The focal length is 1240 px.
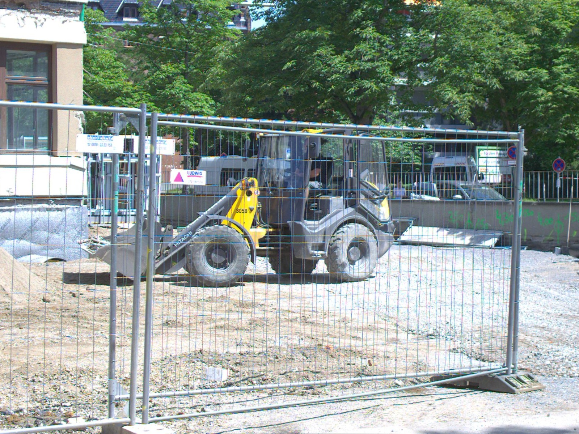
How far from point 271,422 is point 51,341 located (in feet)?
14.0

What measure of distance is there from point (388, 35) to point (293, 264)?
1819 cm

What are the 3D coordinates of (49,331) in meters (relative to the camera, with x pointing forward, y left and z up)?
(12.74, 2.47, -1.17)

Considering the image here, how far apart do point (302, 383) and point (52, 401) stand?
188 cm

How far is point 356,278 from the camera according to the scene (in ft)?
64.6

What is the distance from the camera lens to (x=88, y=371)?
9905mm

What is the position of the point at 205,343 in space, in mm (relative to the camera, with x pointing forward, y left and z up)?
(12104, 825, -1227)

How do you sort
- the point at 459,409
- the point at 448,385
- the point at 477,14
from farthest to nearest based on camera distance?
the point at 477,14 > the point at 448,385 > the point at 459,409

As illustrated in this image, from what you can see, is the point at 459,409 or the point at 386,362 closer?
the point at 459,409

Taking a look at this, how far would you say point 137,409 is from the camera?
8.62 m

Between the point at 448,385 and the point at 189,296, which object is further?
the point at 189,296

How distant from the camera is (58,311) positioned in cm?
1474

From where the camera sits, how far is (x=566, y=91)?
53.1 meters

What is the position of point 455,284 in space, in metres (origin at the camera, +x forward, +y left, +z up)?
(19.68, -2.63, -1.06)

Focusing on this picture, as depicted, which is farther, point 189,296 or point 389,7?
point 389,7

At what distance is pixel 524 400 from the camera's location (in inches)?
365

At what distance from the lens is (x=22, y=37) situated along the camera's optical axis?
27650 mm

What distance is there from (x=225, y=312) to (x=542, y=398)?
671cm

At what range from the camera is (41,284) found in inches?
661

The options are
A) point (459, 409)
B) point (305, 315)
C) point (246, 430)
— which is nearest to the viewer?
point (246, 430)

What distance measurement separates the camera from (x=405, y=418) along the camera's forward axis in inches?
331

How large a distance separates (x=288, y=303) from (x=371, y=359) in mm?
5243

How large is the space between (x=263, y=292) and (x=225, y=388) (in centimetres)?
900
